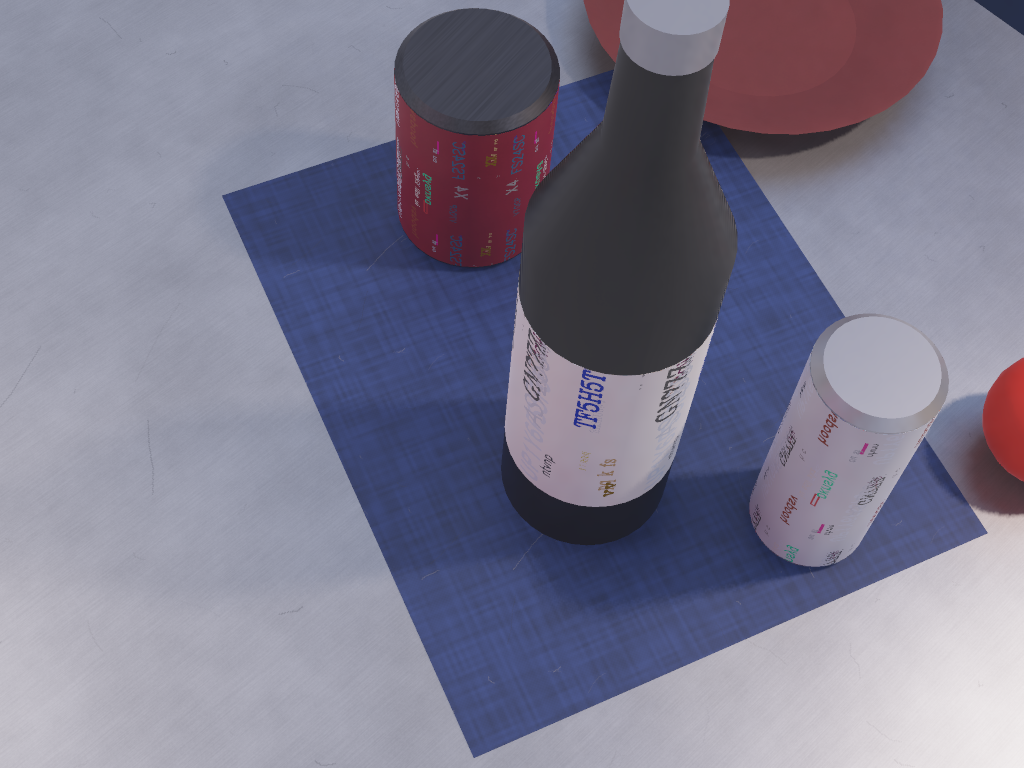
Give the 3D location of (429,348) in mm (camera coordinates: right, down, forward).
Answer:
(-39, -17, 722)

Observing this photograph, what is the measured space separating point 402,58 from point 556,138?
0.142 metres

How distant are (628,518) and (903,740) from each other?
0.148 m

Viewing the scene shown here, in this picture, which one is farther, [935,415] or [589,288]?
[935,415]

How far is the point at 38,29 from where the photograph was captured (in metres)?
0.811

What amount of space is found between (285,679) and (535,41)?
11.84 inches

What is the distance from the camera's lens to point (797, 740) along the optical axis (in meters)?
0.635

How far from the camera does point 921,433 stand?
0.573 meters

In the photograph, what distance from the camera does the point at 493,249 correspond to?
2.399 ft

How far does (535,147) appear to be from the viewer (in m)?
0.680

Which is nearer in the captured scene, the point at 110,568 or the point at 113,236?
the point at 110,568

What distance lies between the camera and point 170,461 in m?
0.686

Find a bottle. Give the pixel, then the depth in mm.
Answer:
(620, 289), 507 mm

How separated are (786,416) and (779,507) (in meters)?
0.049

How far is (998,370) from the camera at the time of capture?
0.732 meters

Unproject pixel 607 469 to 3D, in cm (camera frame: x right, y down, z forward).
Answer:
(3.9, 3.5, 61.0)

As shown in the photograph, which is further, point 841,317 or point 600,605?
point 841,317

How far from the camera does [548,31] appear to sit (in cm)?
82.8
